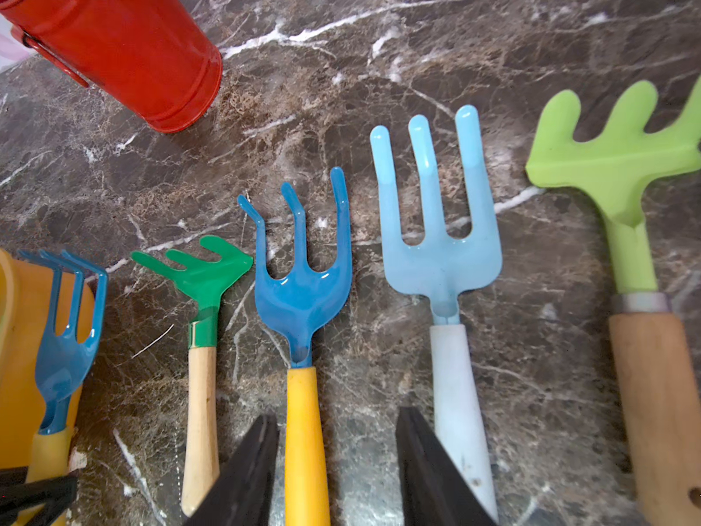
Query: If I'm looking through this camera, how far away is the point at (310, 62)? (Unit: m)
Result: I'd say 0.235 m.
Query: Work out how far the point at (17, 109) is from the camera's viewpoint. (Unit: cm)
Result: 33.9 cm.
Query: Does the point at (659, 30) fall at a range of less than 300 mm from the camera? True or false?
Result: True.
